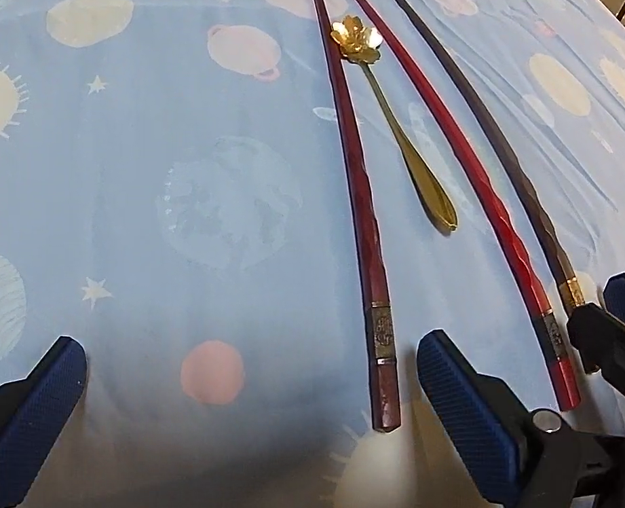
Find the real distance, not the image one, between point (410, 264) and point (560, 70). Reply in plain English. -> Between point (410, 264) and point (560, 70), the distance is 20.8 cm.
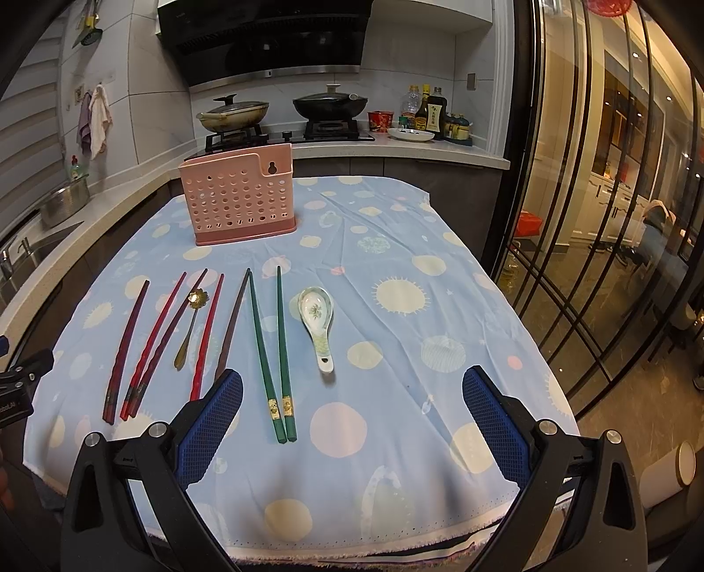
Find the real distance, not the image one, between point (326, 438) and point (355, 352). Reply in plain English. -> Between point (326, 438) and point (355, 352), the distance is 9.3 cm.
